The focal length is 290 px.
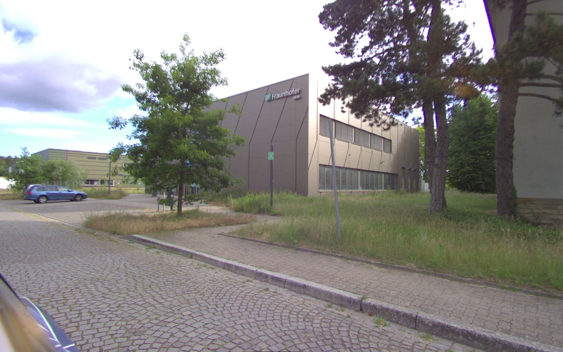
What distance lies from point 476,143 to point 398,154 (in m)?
14.9

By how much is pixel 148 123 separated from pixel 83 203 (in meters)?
18.8

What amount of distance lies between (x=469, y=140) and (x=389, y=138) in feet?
52.0

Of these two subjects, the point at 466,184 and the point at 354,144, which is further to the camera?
the point at 466,184

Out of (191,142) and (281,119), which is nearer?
(191,142)

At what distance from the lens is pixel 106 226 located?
400 inches

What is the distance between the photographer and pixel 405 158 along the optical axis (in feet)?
131

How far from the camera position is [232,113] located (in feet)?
37.2

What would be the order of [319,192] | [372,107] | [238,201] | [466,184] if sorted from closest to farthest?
1. [372,107]
2. [238,201]
3. [319,192]
4. [466,184]

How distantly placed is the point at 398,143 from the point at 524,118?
2420cm

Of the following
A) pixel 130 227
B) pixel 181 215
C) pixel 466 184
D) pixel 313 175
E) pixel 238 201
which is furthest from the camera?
pixel 466 184

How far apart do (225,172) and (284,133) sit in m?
12.8

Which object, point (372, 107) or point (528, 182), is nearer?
point (372, 107)

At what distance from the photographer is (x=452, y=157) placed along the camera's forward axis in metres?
12.0

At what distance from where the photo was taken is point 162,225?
9090 millimetres

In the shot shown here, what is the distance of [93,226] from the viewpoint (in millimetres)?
10629

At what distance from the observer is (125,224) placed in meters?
9.73

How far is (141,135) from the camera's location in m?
11.0

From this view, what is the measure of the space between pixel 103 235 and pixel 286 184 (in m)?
15.9

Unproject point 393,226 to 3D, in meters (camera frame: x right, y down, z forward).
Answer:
(3.26, 1.40, 8.22)

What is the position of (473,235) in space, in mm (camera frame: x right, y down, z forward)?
(4668, 1389, 6961)

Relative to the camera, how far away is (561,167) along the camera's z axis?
43.8ft

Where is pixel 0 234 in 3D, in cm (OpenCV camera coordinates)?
(-820, 172, 866)
